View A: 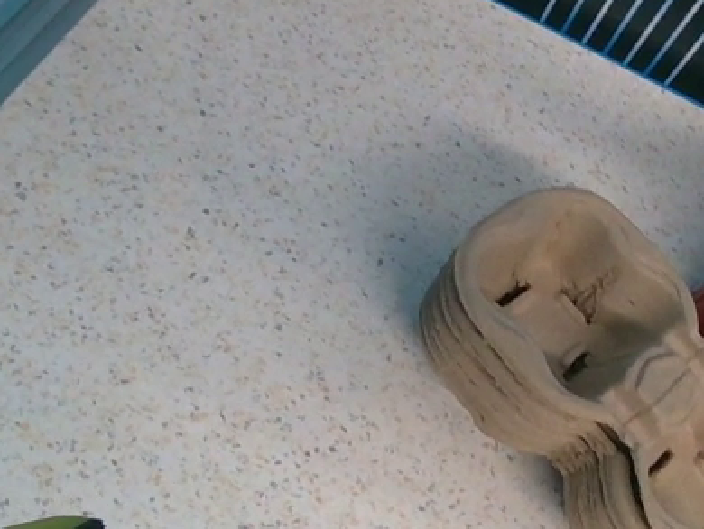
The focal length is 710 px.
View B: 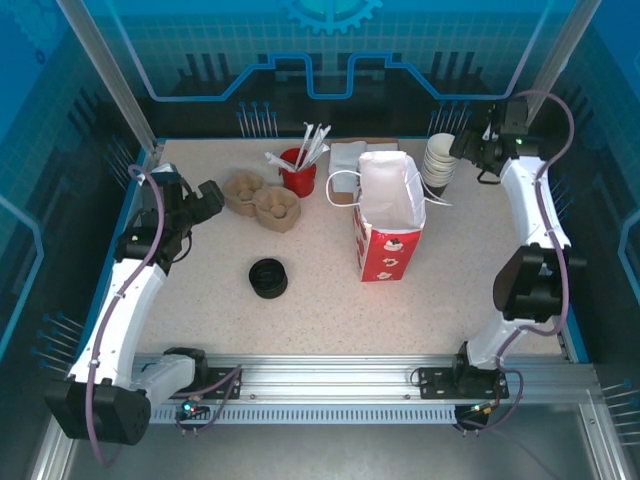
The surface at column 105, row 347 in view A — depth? 0.355 m.
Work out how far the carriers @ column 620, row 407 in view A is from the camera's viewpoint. 0.285 m.
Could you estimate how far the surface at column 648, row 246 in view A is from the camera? 0.327 m.
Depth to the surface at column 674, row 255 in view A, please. 0.444 m.
